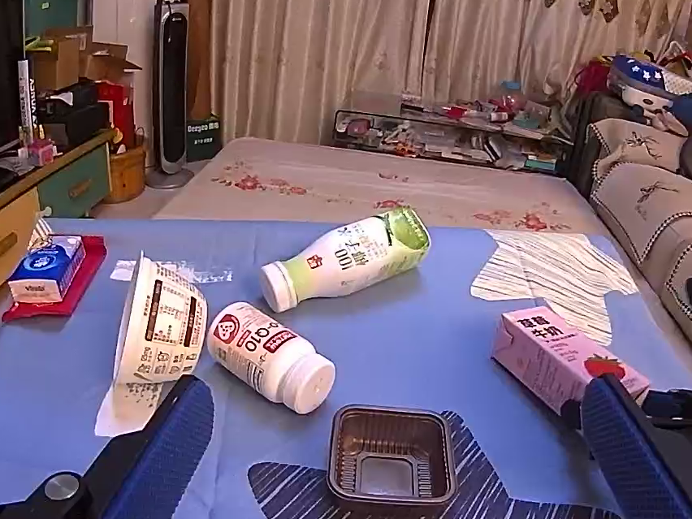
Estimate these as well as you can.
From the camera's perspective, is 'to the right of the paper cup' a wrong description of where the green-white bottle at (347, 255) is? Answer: no
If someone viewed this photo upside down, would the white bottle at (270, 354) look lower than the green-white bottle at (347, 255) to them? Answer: no
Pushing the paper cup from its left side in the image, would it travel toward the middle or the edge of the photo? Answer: the middle
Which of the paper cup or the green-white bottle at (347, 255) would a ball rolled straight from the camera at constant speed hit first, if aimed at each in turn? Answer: the paper cup
